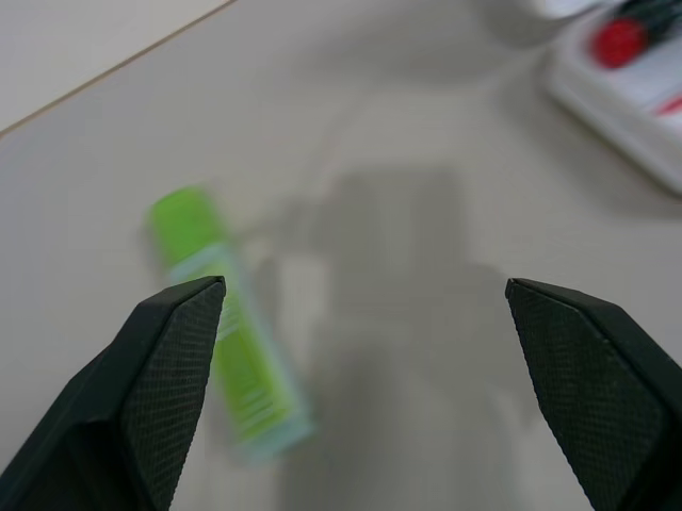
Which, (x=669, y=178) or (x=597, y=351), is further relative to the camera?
(x=669, y=178)

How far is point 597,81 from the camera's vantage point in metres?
0.165

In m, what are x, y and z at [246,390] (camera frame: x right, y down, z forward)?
(-0.035, 0.050, 0.157)

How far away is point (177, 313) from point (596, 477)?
0.077 meters

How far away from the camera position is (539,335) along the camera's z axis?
0.289ft

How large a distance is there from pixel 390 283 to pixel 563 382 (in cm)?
9.7

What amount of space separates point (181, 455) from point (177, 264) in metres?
0.125

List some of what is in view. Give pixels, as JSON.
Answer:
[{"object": "marker", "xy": [230, 341]}]

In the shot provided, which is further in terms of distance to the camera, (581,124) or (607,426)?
(581,124)

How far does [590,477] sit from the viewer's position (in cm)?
7.0

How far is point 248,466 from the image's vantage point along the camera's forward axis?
5.90 inches

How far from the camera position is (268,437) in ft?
0.495

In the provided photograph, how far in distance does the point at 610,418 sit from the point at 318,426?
108 mm

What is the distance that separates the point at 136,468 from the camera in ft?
0.198

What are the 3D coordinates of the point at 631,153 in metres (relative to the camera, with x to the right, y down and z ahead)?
(0.115, -0.041, 0.165)

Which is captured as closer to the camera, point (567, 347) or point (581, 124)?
point (567, 347)

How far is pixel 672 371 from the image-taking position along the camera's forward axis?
6.2cm

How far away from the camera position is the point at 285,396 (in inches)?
6.17
